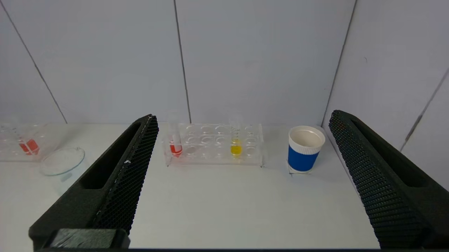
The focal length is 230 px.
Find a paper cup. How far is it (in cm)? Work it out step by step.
Pixel: (306, 137)
Endpoints: (305, 172), (307, 126)
Apparent span = √((307 − 305)² + (172 − 126)²) = 46 px
Real span ≈ 10.6 cm
Depth = focal length × real span ÷ apparent span = 230 × 10.6 ÷ 46 = 53.0 cm
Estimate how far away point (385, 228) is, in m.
0.080
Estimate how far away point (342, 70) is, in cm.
55.8
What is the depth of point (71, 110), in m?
0.694
